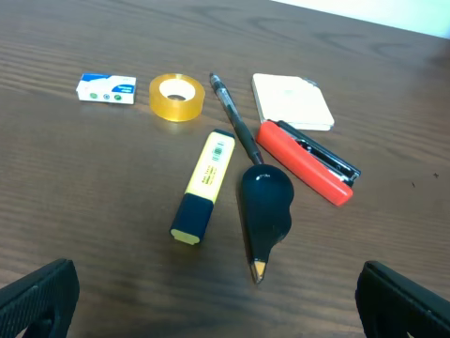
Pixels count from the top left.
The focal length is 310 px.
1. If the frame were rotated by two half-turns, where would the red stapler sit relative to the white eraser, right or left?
right
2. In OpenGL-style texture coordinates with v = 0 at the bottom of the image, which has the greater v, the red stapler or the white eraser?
the white eraser
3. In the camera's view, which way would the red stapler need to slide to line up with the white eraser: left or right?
left
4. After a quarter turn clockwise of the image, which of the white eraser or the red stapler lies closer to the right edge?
the white eraser
